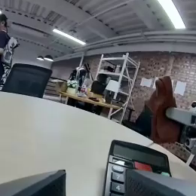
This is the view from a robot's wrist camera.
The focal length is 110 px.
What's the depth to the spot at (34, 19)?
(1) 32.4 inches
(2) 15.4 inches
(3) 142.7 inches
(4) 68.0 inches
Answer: (3) 142.7 inches
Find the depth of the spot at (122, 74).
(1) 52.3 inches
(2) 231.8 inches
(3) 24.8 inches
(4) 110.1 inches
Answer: (4) 110.1 inches
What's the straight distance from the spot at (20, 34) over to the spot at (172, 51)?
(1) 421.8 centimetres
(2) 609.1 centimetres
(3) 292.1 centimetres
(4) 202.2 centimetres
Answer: (2) 609.1 centimetres
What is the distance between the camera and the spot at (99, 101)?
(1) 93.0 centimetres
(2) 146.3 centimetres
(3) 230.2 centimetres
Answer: (2) 146.3 centimetres
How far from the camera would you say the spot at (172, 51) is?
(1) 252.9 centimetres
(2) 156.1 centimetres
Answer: (1) 252.9 centimetres
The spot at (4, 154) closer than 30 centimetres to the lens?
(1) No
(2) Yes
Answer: (2) Yes
